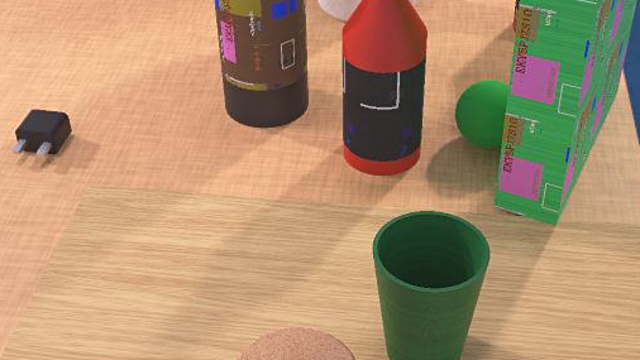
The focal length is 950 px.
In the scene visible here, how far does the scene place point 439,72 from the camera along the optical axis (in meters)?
0.895

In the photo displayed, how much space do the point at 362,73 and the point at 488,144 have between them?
13.3 cm

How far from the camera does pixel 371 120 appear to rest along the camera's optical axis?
2.445ft

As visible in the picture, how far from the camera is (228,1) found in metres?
0.762

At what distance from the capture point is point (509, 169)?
714 mm

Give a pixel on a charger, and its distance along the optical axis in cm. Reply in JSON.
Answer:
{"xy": [42, 133], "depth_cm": 79.6}

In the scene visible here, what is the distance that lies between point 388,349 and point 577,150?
0.728ft

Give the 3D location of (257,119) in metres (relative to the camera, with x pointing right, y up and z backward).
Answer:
(-0.055, 0.053, -0.828)

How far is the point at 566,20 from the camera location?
620 mm

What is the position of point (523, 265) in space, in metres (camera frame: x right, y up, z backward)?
(0.148, -0.062, -0.694)

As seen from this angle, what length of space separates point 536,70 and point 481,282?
0.554ft

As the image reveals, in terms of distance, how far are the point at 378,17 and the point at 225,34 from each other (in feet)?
0.490

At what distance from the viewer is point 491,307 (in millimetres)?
663

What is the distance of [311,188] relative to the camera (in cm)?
76.8

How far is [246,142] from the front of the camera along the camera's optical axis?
0.818 m

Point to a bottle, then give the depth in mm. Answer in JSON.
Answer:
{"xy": [383, 76], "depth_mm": 717}

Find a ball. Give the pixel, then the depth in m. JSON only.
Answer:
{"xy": [482, 113], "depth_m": 0.767}
